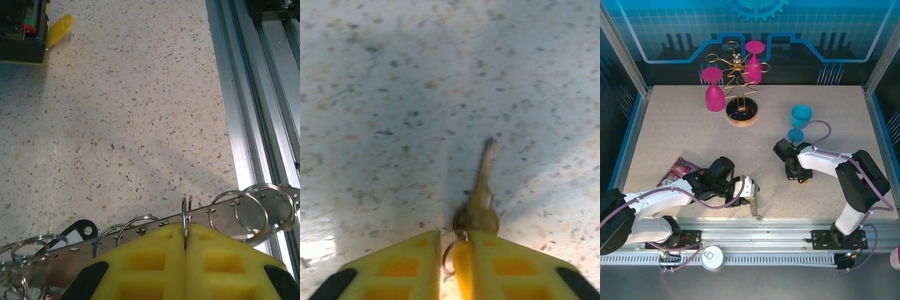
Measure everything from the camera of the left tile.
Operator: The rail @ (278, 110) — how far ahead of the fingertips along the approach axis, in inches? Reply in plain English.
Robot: Along the tool axis, the rail @ (278, 110) sits beyond the tool tip by 5.6 in.
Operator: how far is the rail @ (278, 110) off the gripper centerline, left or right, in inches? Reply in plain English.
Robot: The lateral shift required before the jaws line up with the rail @ (278, 110) is 3.1 in right.
